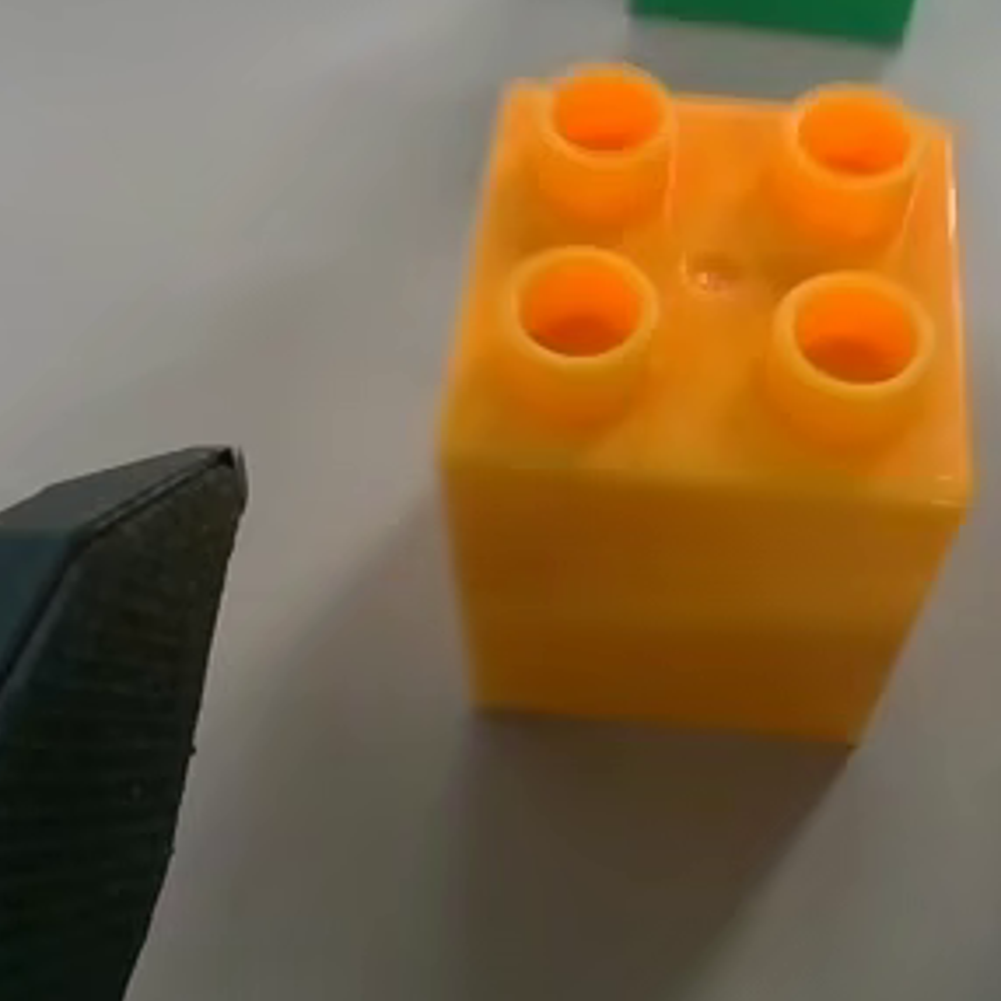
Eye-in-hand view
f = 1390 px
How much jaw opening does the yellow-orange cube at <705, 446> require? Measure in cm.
around 3.4 cm
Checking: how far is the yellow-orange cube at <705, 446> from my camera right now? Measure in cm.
around 8.8 cm
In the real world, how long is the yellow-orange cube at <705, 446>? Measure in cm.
around 4.9 cm
